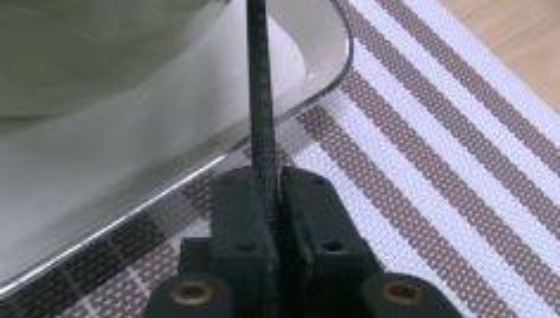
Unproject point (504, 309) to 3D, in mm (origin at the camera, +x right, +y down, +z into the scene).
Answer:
(62, 43, 151)

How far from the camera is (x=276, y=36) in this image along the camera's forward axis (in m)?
0.172

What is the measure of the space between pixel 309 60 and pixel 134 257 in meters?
0.086

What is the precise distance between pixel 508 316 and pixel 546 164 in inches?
2.49

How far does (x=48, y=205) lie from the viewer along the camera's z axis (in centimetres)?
12.0

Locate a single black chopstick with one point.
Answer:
[259, 72]

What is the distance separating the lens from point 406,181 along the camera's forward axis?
0.164m

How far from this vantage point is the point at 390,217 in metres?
0.154

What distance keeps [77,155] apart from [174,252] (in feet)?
0.118

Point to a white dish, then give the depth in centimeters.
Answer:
(10, 214), 11.5 centimeters

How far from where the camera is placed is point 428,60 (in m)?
0.197

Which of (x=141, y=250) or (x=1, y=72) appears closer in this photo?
(x=1, y=72)

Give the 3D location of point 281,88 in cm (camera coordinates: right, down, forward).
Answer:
(0.0, -2.2, 16.4)

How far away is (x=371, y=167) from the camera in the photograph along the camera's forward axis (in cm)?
16.1

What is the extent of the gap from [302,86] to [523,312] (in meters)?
0.091

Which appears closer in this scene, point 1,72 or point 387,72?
point 1,72

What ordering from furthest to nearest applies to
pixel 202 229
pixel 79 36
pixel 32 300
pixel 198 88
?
pixel 198 88
pixel 202 229
pixel 32 300
pixel 79 36

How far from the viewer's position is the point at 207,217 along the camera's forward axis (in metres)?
0.134

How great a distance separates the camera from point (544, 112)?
203 mm
